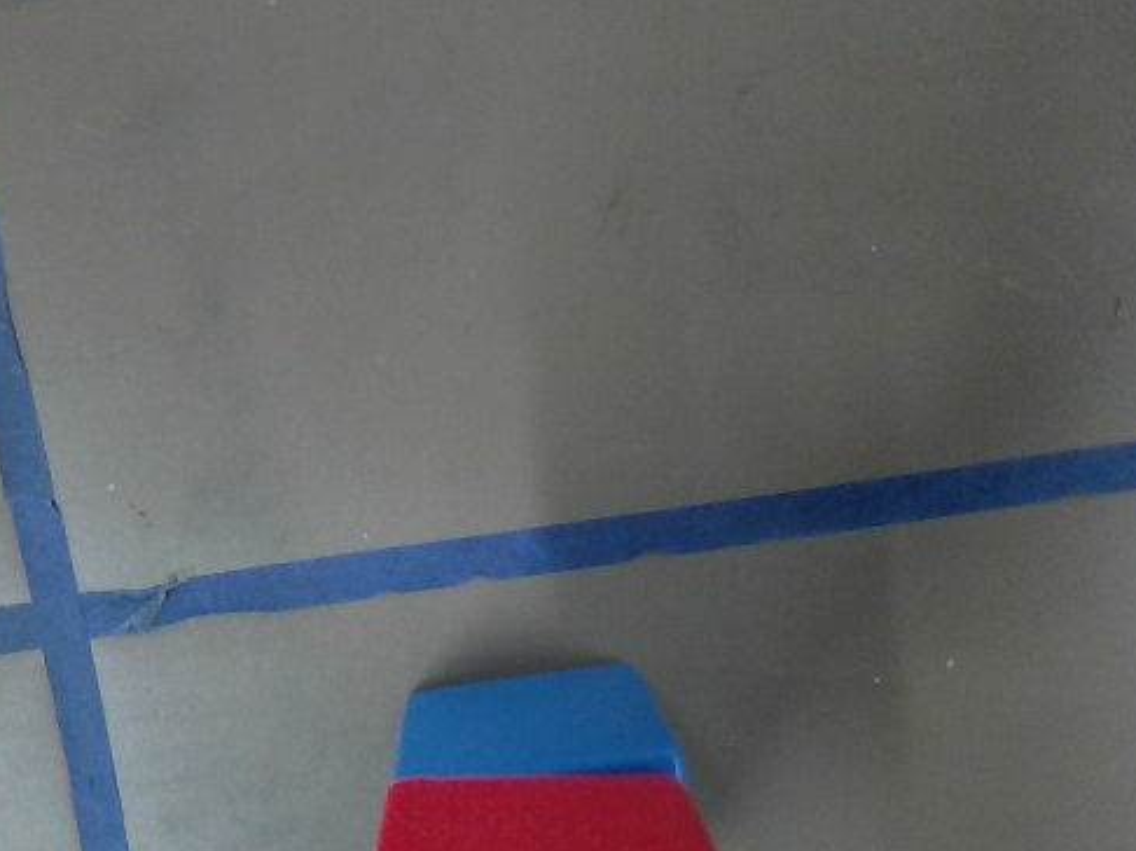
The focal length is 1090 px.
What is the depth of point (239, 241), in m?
0.211
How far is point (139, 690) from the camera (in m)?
0.226
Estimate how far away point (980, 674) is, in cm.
22.5
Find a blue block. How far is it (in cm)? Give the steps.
Position in the image: (578, 721)
Edge pixels: (405, 720), (665, 722)
Size in the image = √((665 - 405)² + (722 - 720)²) = 260 px
Physical size ≈ 5.0 cm
Distance = focal length · physical size / size in the image = 1090 · 5.0 / 260 = 21.0 cm
